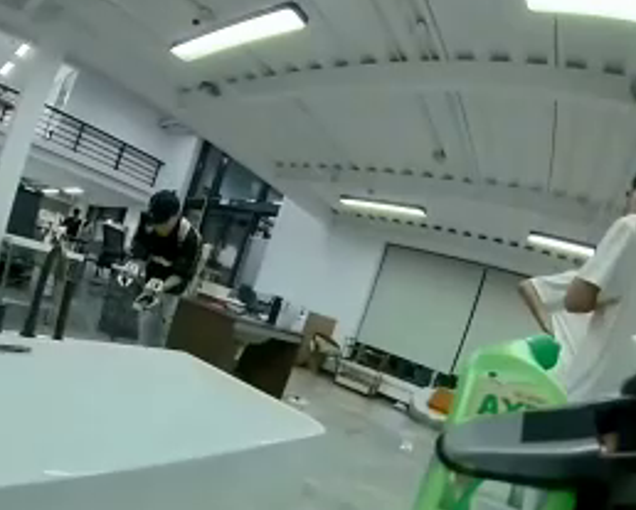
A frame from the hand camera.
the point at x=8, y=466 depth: 1.0 ft
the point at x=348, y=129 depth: 13.7 ft
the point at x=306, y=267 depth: 18.8 ft
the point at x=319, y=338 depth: 18.1 ft
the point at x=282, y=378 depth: 8.1 ft
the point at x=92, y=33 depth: 10.3 ft
